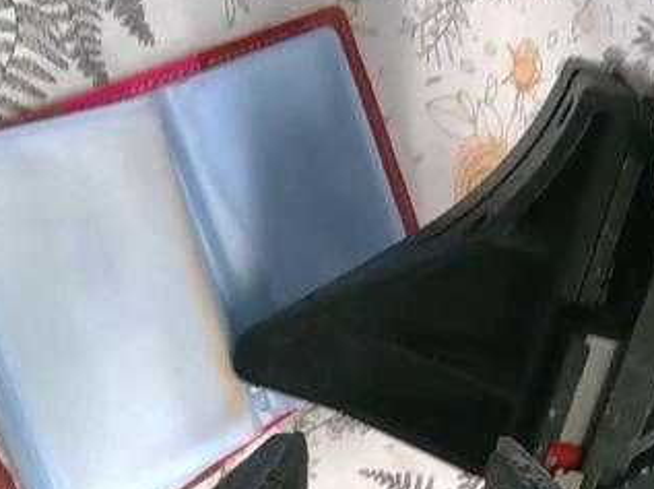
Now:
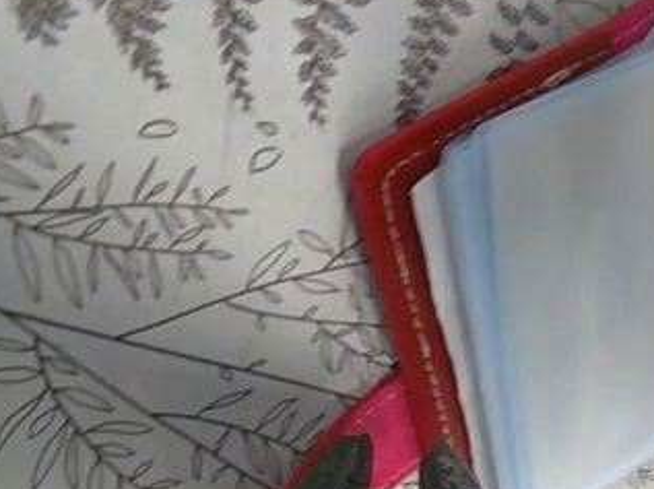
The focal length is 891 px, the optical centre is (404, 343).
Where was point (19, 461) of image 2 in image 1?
out of view
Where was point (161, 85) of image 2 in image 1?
out of view
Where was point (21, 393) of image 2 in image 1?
out of view
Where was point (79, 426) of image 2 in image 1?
out of view
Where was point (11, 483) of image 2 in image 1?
out of view
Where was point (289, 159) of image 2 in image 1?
out of view
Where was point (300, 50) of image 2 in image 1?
out of view
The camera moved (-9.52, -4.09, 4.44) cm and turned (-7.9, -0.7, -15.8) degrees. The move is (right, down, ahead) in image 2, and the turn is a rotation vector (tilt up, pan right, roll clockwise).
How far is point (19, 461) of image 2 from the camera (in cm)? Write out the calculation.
Match in image 1: out of view, so can't triangulate
Depth by eye: about 11.7 cm
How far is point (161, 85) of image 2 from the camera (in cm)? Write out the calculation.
Match in image 1: out of view, so can't triangulate
Depth by eye: about 11.3 cm
